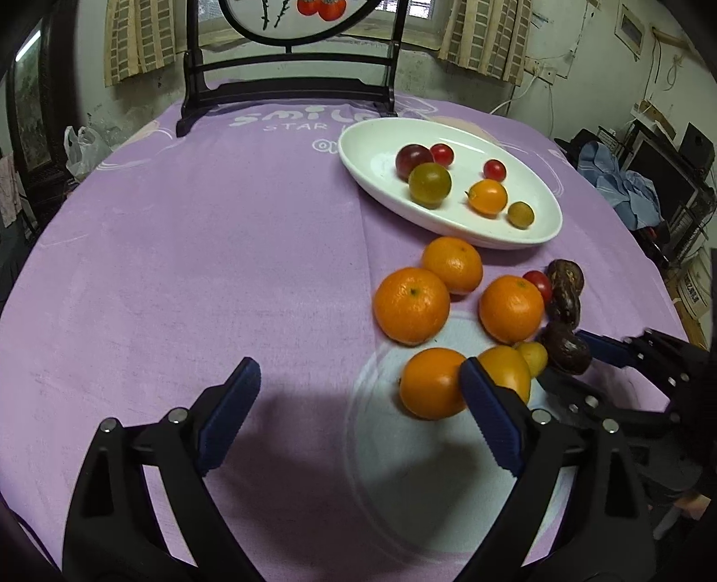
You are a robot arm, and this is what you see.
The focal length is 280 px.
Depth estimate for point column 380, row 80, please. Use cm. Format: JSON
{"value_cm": 84.4}
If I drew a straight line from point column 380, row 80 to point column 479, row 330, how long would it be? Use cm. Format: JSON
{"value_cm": 105.8}
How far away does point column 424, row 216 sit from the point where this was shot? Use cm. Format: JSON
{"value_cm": 18.8}
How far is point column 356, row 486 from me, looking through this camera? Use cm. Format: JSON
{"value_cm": 10.8}
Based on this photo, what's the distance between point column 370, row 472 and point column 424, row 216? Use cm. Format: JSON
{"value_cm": 16.5}
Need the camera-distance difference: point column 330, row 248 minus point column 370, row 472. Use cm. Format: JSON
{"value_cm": 8.5}
